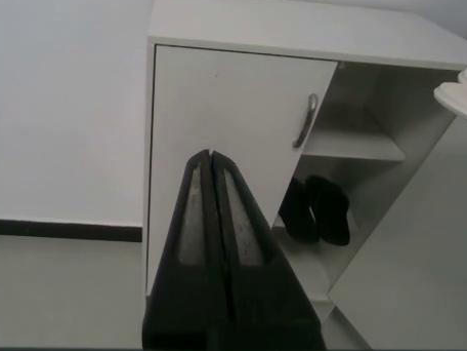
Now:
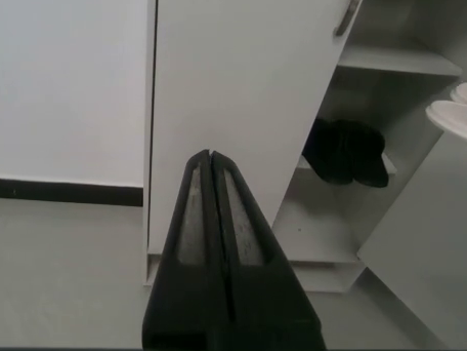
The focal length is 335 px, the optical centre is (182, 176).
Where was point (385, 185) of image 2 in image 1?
[347, 243]
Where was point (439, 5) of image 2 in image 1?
[391, 96]
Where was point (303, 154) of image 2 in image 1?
[279, 213]
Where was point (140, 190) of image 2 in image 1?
[140, 228]
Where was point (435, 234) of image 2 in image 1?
[386, 287]
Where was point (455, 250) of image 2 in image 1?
[400, 302]
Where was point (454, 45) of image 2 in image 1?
[400, 134]
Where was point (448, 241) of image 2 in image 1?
[395, 294]
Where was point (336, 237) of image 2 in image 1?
[310, 276]
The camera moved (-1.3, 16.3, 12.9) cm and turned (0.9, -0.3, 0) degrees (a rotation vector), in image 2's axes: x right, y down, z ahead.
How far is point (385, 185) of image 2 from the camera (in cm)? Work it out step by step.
Same point in image 1: (347, 243)
Lens distortion: small
Without the rotation = (347, 243) rotated by (-0.9, 0.3, 0) degrees = (350, 249)
Parallax in y = 249 − 185 = 64 px
Pixels from centre = 249 − 176 = 73 px
Depth = (focal length × move down − pixels from centre × move ahead) / parallax = (335 × 16.3 − 73 × 12.9) / 64 = (5460.5 − 941.7) / 64 = 4518.8 / 64 = 70.6 cm
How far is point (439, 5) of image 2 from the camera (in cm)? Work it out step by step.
Same point in image 1: (391, 96)
Lens distortion: small
Without the rotation = (391, 96) rotated by (-0.9, 0.3, 0) degrees = (393, 101)
Parallax in y = 101 − 5 = 96 px
Pixels from centre = 101 − 176 = -75 px
Depth = (focal length × move down − pixels from centre × move ahead) / parallax = (335 × 16.3 − (-75) × 12.9) / 96 = (5460.5 − (-967.5)) / 96 = 6428 / 96 = 67.0 cm
